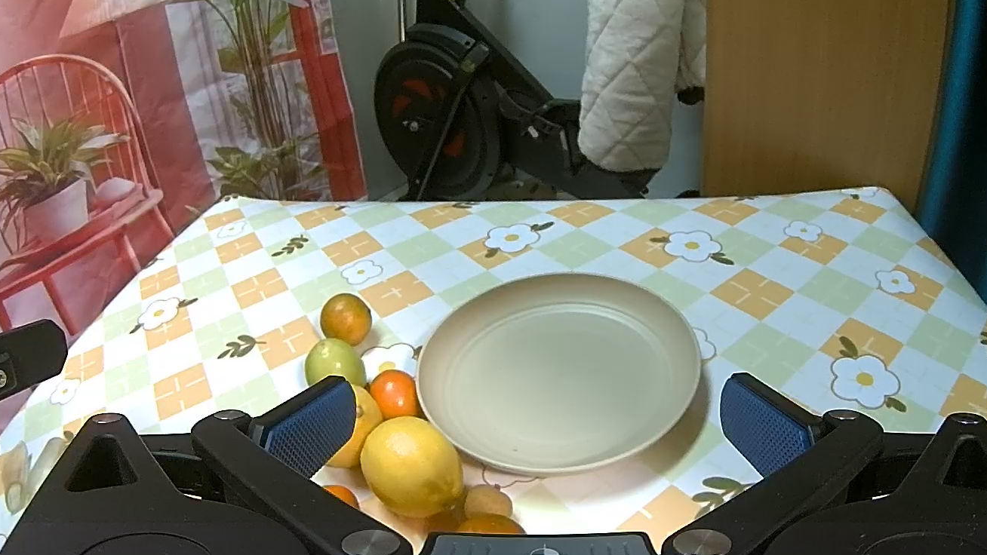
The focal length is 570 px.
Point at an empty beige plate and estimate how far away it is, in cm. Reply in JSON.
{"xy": [559, 384], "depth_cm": 39.5}
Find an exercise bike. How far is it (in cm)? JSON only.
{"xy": [443, 112], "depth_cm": 139.4}
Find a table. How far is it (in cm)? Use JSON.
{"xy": [790, 263], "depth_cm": 49.4}
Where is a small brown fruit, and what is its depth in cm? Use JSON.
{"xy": [487, 501], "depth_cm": 30.4}
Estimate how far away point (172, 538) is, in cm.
4.9
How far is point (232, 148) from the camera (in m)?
1.05
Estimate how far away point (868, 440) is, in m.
0.07
